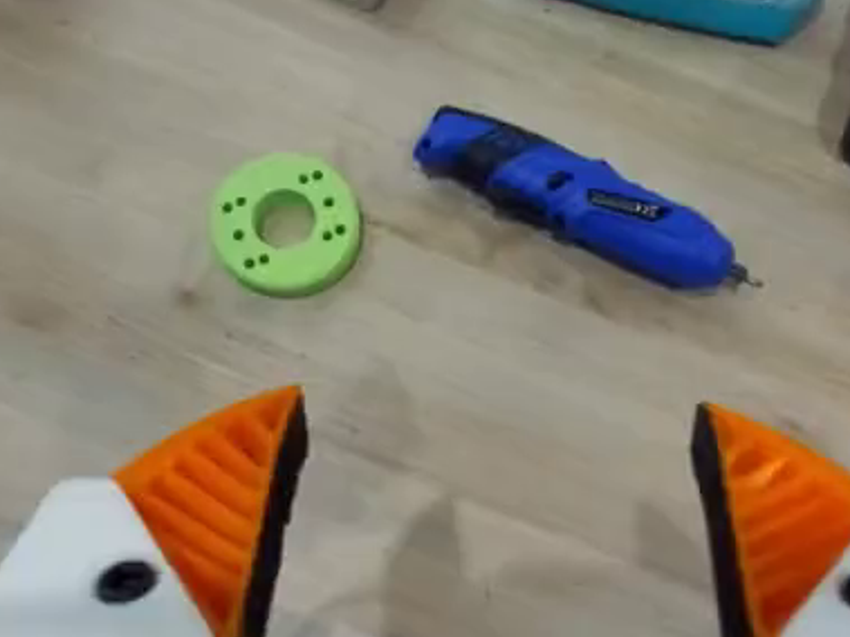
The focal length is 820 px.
**Question:** In the real world, how wide is the round lime-green plastic disc @ x=290, y=272?
**Answer:** 9 cm.

**Question:** Need depth of the round lime-green plastic disc @ x=290, y=272 from the camera.
**Answer:** 49 cm.

